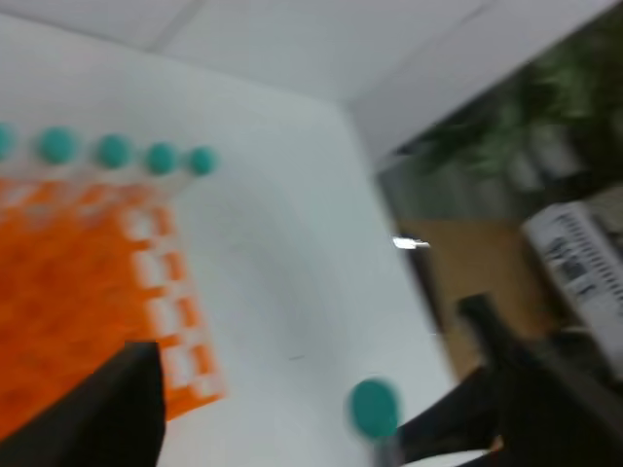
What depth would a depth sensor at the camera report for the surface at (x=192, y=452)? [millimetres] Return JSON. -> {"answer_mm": 500}
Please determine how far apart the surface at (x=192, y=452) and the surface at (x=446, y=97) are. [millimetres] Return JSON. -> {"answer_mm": 790}
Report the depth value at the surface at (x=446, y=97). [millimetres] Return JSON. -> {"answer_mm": 1070}
